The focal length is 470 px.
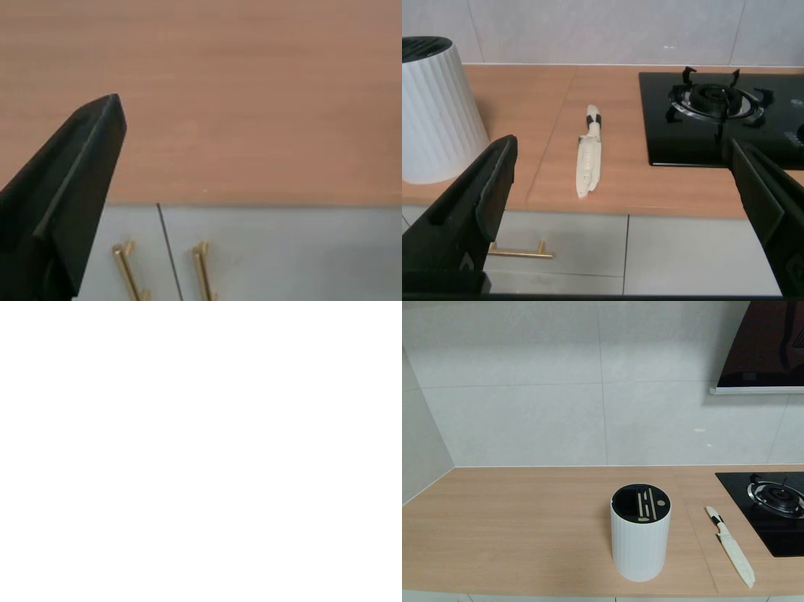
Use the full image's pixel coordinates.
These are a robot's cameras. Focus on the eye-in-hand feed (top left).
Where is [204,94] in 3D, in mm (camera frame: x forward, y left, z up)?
(556, -5, 67)

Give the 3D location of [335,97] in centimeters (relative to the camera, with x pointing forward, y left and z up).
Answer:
(52.4, -15.4, 6.2)

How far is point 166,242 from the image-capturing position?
490mm

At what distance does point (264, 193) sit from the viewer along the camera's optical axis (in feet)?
1.402

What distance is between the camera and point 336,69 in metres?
0.566

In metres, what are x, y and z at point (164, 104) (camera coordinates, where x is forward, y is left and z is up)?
(0.549, 0.040, 0.054)

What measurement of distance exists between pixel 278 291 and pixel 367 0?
468 millimetres

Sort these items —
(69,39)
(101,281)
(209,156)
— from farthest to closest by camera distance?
(69,39)
(101,281)
(209,156)

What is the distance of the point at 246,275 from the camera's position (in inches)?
20.68

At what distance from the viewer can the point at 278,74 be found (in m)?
0.571

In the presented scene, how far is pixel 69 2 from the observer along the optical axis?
2.632 feet

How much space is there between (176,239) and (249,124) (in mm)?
141

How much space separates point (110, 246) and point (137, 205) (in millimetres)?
85

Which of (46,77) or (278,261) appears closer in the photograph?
(278,261)

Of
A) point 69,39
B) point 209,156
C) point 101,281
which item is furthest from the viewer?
point 69,39

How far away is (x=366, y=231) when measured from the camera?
444mm

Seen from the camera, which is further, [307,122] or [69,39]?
[69,39]

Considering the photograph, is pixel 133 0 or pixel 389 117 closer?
pixel 389 117

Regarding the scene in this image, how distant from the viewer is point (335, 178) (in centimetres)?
42.9

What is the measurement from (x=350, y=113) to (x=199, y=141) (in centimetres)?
16.8

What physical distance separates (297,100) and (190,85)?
0.434 ft

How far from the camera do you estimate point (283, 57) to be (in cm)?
60.3

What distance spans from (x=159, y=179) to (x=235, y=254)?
0.117 meters
